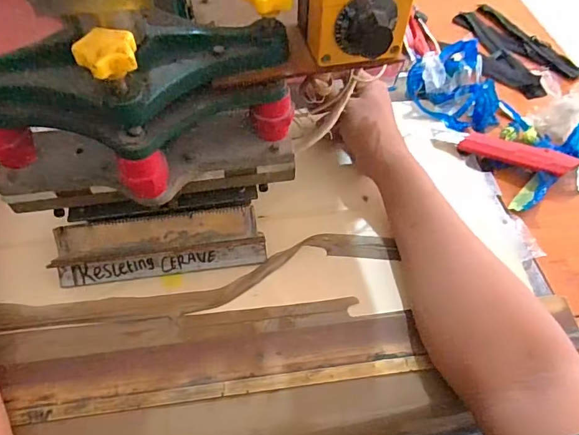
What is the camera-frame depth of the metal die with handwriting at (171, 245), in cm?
44.2
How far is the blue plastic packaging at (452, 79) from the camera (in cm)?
57.9
